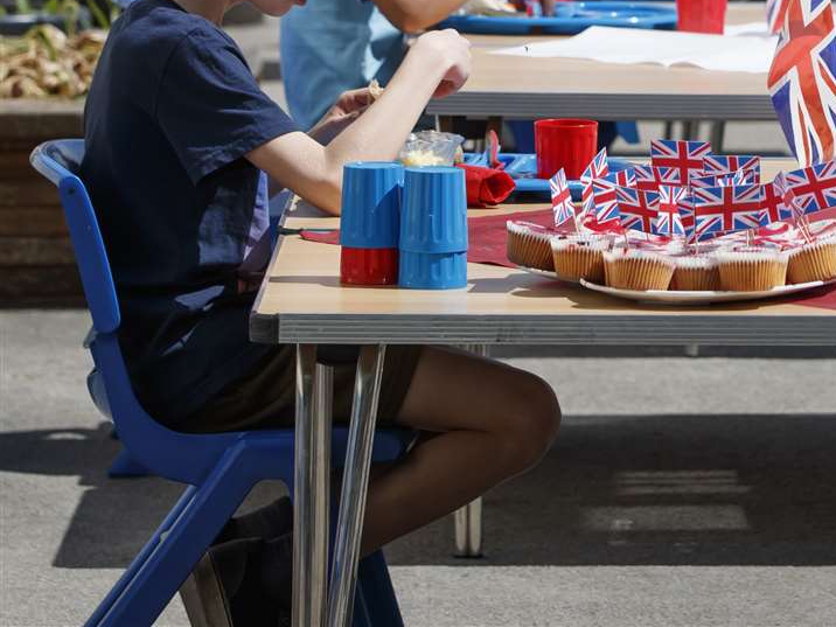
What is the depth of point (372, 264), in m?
6.156
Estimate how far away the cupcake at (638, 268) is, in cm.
597.2
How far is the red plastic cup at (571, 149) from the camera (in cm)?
717.5
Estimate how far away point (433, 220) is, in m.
6.111
